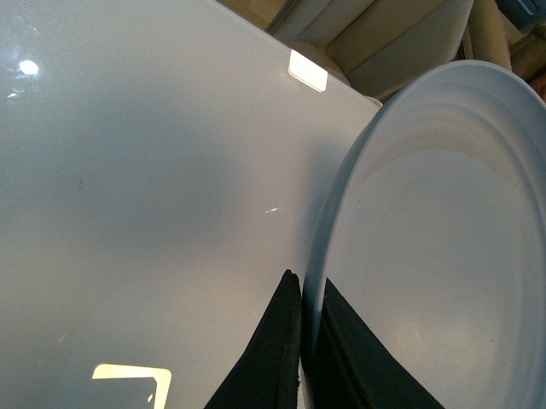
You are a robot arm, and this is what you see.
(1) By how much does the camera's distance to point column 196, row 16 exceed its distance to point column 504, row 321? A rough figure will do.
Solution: 33 cm
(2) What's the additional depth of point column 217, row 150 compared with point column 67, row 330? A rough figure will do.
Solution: 14 cm
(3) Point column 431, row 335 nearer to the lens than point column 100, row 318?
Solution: yes
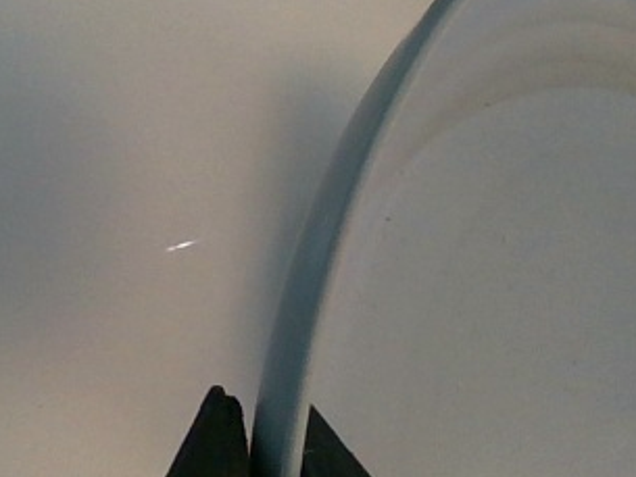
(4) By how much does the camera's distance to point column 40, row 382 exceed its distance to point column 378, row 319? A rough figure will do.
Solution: 28 cm
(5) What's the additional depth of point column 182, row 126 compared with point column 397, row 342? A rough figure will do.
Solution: 37 cm
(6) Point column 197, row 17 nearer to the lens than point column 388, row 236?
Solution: no
